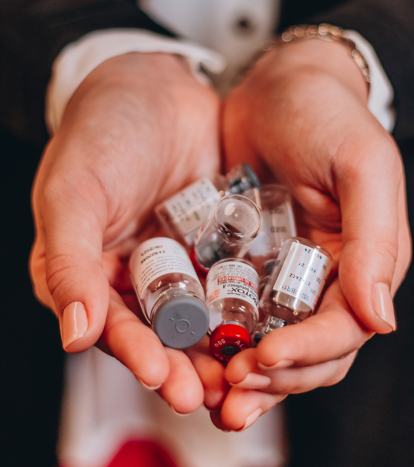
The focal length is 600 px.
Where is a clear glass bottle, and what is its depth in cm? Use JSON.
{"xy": [169, 292], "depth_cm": 25.3}
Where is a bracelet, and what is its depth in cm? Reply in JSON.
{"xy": [325, 36], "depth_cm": 38.8}
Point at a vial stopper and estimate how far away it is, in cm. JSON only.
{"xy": [181, 321], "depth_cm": 24.6}
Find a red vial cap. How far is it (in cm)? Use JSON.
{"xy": [228, 341], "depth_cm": 25.0}
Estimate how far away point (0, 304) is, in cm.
37.1
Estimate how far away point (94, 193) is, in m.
0.272
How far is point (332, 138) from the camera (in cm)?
29.4
